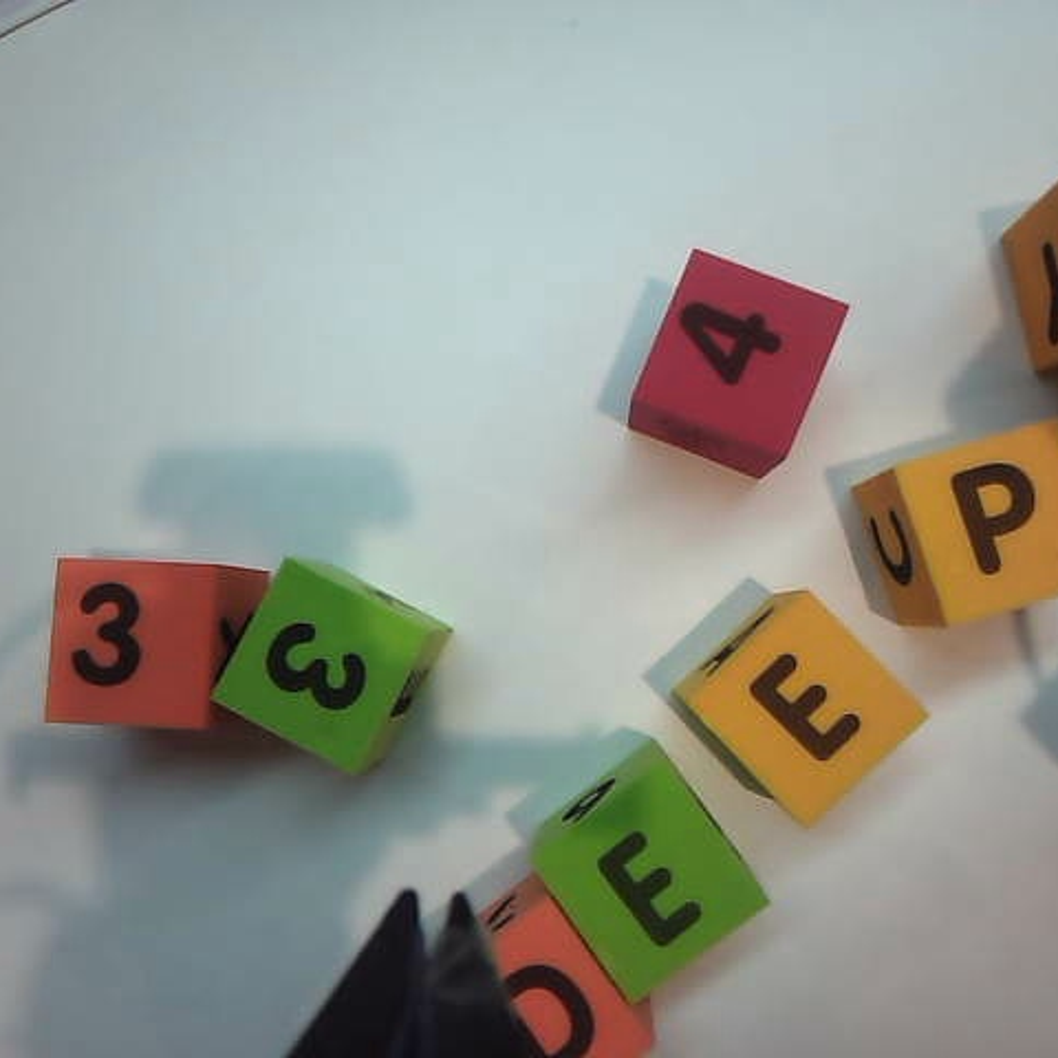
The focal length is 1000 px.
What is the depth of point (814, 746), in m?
0.29
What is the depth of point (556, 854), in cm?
29.5
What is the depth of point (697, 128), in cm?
36.2
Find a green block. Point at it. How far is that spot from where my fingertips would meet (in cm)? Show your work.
Where the fingertips would meet: pixel (430, 932), depth ≈ 9.5 cm
Green block: pixel (329, 662), depth ≈ 30.4 cm
Forward = object depth - fingertip depth = 30.4 - 9.5 = 20.9 cm
Right of the fingertips ≈ -5.1 cm
Down from the fingertips ≈ 0.2 cm
Total distance = sqrt(forward^2 + right^2 + down^2) = sqrt(20.9^2 + (-5.1)^2 + 0.2^2) = 21.5 cm
